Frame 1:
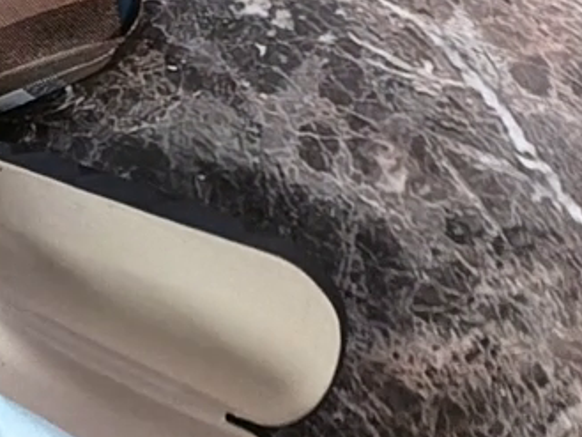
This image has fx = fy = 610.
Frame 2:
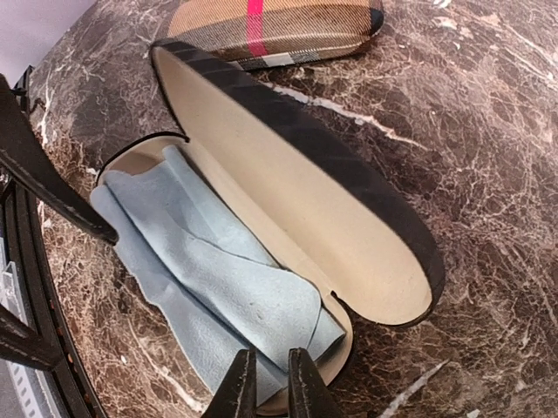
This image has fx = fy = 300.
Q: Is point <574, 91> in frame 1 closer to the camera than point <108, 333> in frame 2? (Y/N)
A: N.
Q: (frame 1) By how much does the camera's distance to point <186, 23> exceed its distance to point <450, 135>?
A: About 0.033 m.
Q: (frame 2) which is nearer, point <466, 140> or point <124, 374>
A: Point <466, 140>.
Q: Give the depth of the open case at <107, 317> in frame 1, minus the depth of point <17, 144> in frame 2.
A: 0.116 m.
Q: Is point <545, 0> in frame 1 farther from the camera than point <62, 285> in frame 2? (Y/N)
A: Y.
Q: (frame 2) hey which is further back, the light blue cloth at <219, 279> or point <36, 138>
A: The light blue cloth at <219, 279>.
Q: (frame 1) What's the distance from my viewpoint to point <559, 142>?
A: About 0.199 m.
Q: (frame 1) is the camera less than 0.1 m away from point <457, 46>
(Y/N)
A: N.
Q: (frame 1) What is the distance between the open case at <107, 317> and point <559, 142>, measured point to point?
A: About 0.165 m.
